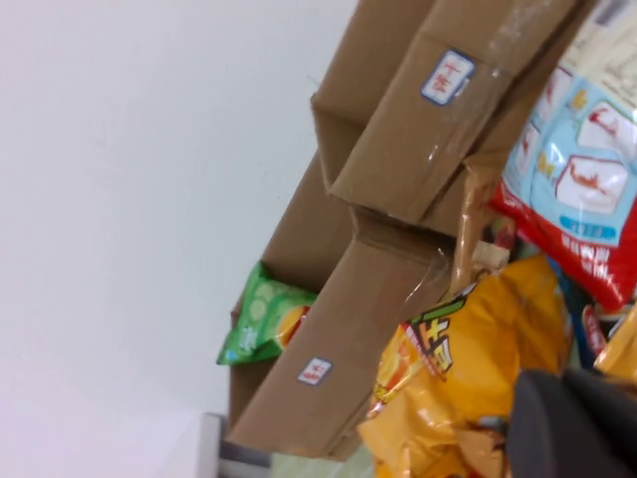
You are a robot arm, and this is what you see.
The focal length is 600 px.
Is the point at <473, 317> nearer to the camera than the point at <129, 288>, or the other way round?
the point at <473, 317>
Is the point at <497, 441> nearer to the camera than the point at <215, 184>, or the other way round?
the point at <497, 441>
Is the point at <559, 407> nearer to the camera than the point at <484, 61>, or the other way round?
the point at <559, 407>
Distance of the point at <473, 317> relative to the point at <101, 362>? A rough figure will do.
approx. 681 mm
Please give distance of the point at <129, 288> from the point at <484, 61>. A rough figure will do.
approx. 586 mm
